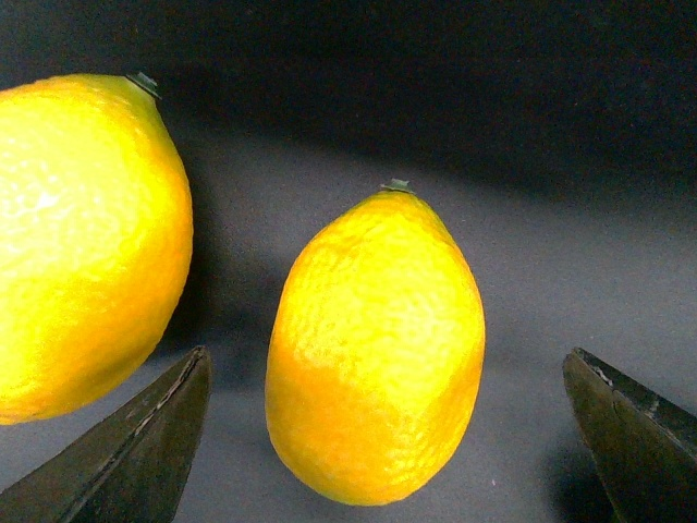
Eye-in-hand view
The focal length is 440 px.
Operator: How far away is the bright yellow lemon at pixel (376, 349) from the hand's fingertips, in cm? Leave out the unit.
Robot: 1.0
